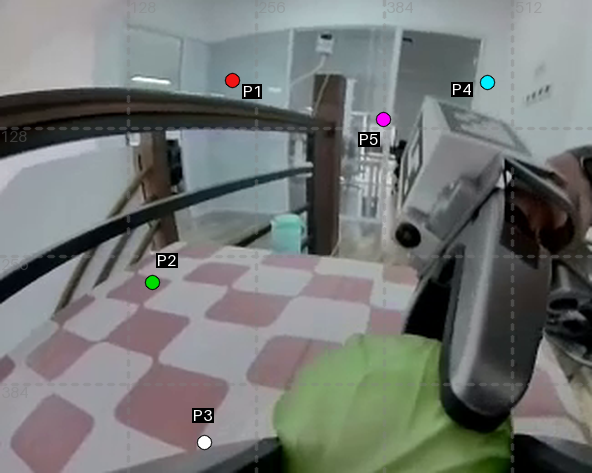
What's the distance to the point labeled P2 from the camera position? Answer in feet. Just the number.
1.6
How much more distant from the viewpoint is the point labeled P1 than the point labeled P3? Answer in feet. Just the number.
13.0
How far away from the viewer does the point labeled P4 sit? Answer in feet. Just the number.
9.0
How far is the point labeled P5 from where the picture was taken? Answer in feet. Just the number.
11.3
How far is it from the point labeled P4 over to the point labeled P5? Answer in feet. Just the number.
4.5
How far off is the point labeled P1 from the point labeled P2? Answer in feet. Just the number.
14.5
